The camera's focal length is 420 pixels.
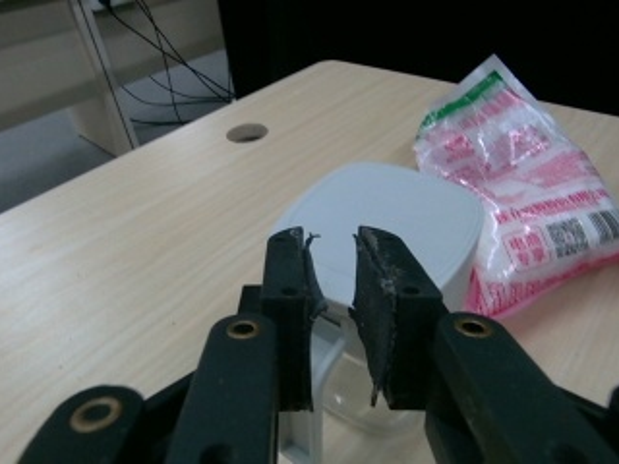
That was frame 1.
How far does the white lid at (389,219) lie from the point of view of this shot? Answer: 0.171 m.
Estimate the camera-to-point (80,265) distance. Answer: 0.330 m.
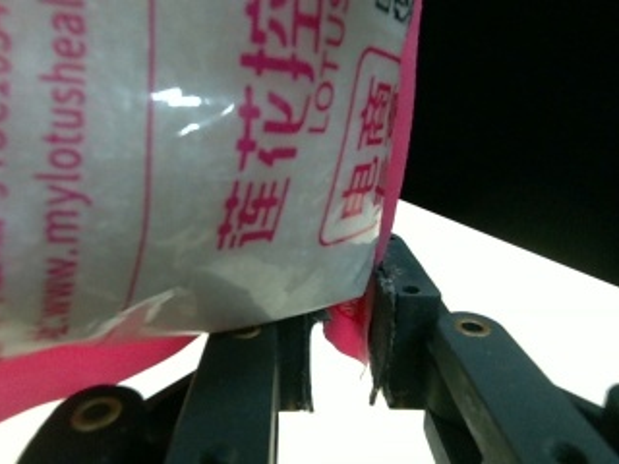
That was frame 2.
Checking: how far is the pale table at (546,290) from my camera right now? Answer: 0.292 m.
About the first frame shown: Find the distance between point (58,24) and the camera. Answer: 1.342 m.
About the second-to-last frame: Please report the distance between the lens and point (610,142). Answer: 0.433 m.
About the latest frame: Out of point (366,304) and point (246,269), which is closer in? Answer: Point (246,269).
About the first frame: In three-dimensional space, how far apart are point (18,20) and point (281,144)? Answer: 1.285 m.
